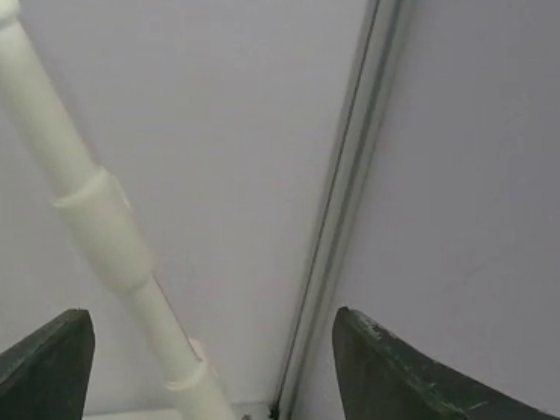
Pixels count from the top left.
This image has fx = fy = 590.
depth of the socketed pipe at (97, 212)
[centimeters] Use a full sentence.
The socketed pipe at (97, 212) sits 29.0 cm from the camera.
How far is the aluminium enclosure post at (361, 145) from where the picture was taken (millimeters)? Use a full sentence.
The distance between the lens and the aluminium enclosure post at (361, 145) is 654 mm.
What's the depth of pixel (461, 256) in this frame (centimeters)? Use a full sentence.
In camera coordinates, pixel (461, 256) has a depth of 51.2 cm.
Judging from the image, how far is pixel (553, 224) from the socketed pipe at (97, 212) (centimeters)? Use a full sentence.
Pixel (553, 224) and the socketed pipe at (97, 212) sit about 30.7 cm from each other.
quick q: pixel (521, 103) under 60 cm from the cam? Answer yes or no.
yes
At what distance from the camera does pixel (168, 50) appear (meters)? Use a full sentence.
Along the camera's viewing axis, pixel (168, 50) is 0.557 m out.
